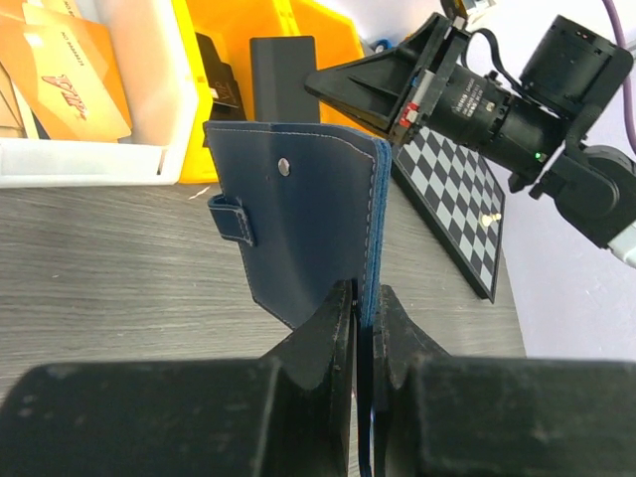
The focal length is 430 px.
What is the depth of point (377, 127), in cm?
36.0
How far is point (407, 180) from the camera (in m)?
0.609
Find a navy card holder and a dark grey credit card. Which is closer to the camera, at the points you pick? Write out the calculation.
Navy card holder: at (299, 229), depth ≈ 16.1 cm
Dark grey credit card: at (280, 75), depth ≈ 35.6 cm
Compare the depths: 16.1 < 35.6
Answer: navy card holder
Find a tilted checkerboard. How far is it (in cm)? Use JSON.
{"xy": [453, 189], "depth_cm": 72.0}
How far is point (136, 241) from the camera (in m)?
0.307
